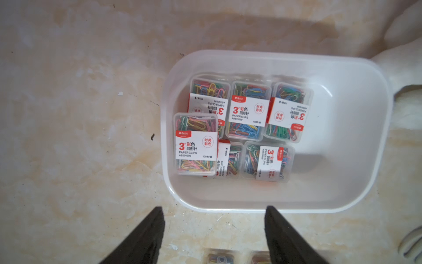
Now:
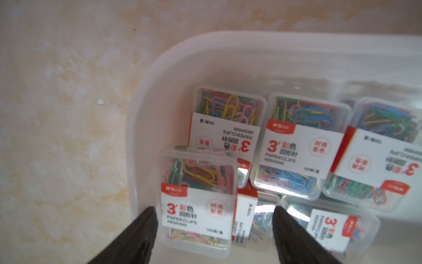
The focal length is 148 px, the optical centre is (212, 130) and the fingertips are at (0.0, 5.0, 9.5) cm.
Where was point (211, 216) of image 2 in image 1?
[205, 147]
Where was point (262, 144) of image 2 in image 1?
[230, 110]
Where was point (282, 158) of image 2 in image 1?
[241, 116]
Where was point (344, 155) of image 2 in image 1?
[271, 112]
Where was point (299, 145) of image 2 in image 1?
[249, 108]
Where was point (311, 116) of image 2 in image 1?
[254, 93]
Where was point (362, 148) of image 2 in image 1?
[278, 107]
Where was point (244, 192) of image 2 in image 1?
[222, 141]
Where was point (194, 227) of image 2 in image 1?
[195, 156]
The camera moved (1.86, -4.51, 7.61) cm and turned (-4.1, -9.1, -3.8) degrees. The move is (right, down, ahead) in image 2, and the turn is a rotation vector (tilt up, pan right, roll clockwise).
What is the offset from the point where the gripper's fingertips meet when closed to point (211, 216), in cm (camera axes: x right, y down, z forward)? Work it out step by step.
Same point in image 1: (205, 147)
Lens distortion: small
Corrected for the turn = (205, 147) rotated by (4.1, 9.1, 3.8) degrees = (228, 137)
Disparity in y = 137 - 216 = -79 px
Pixels from centre = 137 - 130 = 7 px
Depth = (focal length * move down - pixels from centre * move ahead) / disparity = (148 * (-4.51) - 7 * 7.61) / (-79) = (-667.48 - 53.27) / (-79) = -720.75 / (-79) = 9.1 cm
Right of the camera: about -0.1 cm
Down from the camera: about 4.9 cm
From the fingertips = (right, down, depth) - fingertips = (-0.1, 4.9, 9.1) - (0.0, 5.0, 9.5) = (-0.1, -0.1, -0.4) cm
If I closed now, would that point be between the fingertips? yes
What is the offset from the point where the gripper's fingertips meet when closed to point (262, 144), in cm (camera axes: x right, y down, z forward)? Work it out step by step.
Same point in image 1: (230, 110)
Lens distortion: small, but non-square pixels can throw off triangulation
Estimated depth: about 10.6 cm
Right of the camera = (x - centre x) * depth / focal length = (262 - 212) * 10.6 / 148 = 3.6 cm
Down from the camera = (y - centre y) * depth / focal length = (144 - 130) * 10.6 / 148 = 1.0 cm
From the fingertips = (right, down, depth) - fingertips = (3.6, 1.0, 10.6) - (0.0, 5.0, 9.5) = (3.6, -4.0, 1.1) cm
If I closed now, would that point be between the fingertips? no
